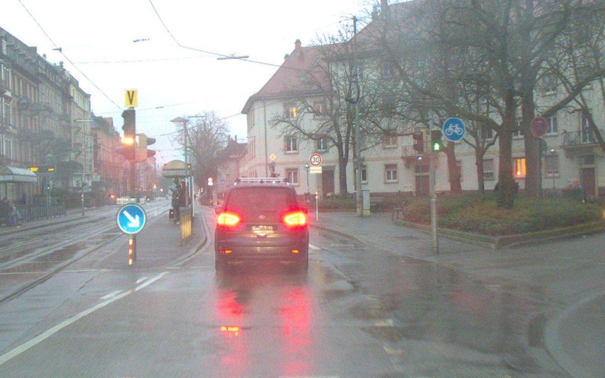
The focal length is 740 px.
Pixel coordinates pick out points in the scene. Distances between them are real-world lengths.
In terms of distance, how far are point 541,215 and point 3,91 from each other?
2543 inches

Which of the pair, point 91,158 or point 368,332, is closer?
point 368,332

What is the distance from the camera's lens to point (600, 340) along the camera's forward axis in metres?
7.56

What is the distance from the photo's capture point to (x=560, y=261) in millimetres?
14751

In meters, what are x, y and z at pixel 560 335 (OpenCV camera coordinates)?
(2.69, 1.46, 7.88)

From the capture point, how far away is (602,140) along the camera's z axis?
48495 mm

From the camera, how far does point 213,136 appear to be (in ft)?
53.5

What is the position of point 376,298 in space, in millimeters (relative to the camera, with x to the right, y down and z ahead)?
(1046, 1482, 10629)

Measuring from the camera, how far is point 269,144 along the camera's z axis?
238 ft

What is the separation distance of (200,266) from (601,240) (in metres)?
10.8

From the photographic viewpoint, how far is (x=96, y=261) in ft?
51.4

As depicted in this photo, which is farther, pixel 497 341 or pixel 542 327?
pixel 542 327

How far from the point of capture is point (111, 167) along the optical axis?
621 inches

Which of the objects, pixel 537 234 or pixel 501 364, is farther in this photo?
pixel 537 234

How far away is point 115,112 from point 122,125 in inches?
33.5

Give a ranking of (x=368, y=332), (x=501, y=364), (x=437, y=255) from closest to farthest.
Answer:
1. (x=501, y=364)
2. (x=368, y=332)
3. (x=437, y=255)

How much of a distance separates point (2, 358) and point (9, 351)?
0.29 meters

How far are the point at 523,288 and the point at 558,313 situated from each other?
234 centimetres

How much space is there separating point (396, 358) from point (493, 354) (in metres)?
0.91

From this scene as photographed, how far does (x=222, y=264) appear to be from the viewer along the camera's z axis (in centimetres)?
1605

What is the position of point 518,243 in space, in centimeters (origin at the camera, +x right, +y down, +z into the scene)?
(577, 139, 2015)

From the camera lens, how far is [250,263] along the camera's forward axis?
13588 millimetres

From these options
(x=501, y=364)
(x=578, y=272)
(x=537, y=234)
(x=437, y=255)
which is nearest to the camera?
(x=501, y=364)
